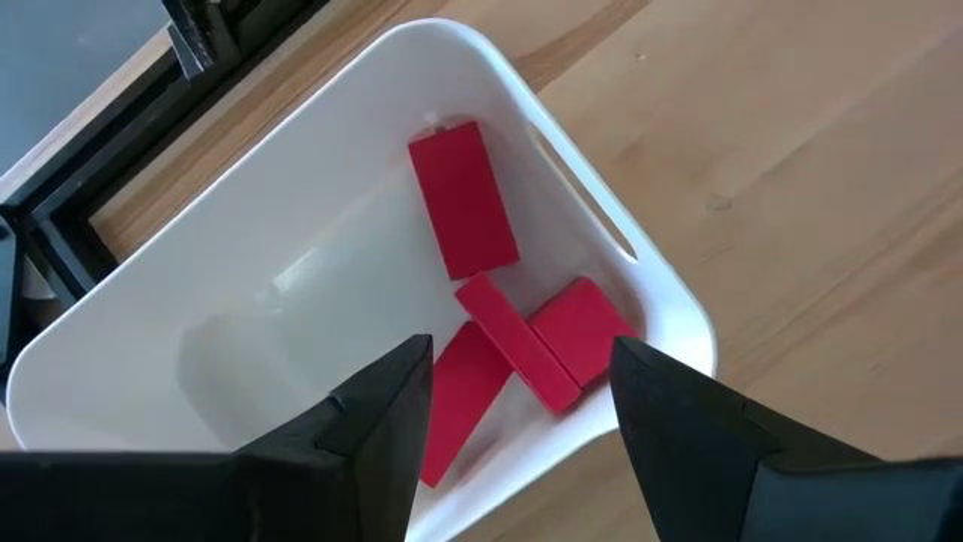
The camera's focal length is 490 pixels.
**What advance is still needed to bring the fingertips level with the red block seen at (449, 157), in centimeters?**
Something like 11.1 cm.

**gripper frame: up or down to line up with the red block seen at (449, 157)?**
Move the gripper up.

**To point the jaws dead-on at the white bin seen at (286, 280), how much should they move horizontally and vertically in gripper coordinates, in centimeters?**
It's 10.3 cm to the left and 2.5 cm down.

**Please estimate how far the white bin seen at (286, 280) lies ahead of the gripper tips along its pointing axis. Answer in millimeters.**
117 mm ahead.

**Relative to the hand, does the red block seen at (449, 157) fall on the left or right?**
Left, I think.

